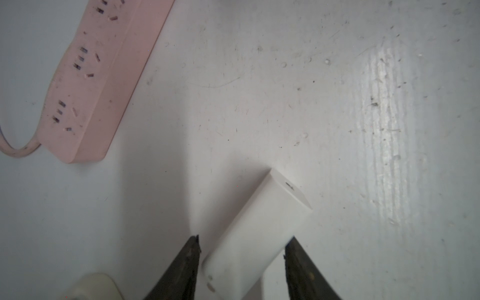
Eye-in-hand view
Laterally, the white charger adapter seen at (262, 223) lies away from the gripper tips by 0.5 inches right.
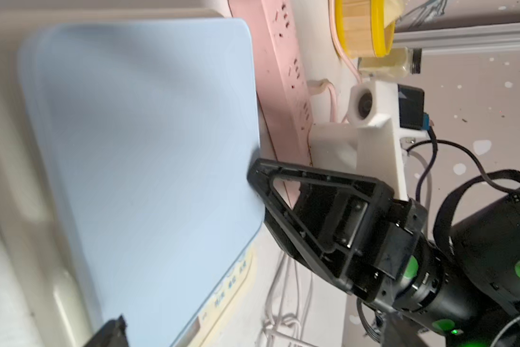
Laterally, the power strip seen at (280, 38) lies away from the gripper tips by 0.9 inches right.
